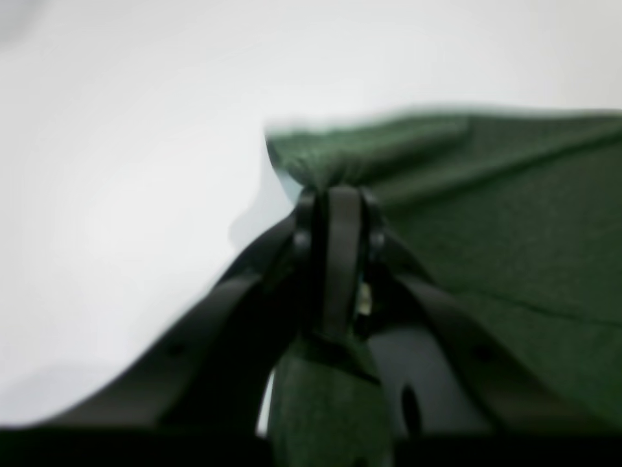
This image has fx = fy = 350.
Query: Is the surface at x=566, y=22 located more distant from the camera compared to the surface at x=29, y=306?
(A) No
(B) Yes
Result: B
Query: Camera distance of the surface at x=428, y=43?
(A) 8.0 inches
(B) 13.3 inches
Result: A
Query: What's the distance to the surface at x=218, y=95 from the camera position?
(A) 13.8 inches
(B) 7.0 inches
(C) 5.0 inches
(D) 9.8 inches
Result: B
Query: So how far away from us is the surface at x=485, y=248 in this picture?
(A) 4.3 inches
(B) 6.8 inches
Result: B
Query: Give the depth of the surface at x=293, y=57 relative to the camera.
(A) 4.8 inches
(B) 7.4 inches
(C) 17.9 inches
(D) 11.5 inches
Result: B
